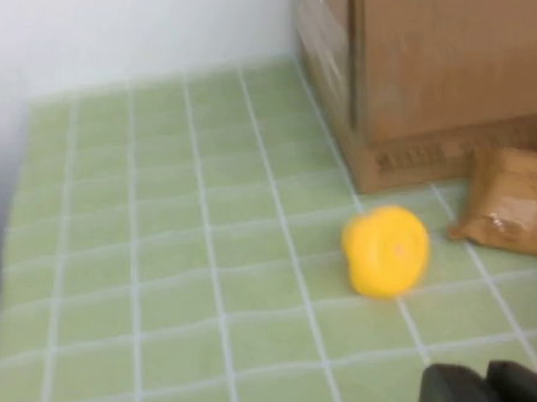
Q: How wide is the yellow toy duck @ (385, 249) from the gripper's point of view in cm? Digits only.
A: 4.3
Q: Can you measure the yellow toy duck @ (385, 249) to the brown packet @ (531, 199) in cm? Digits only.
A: 8.4
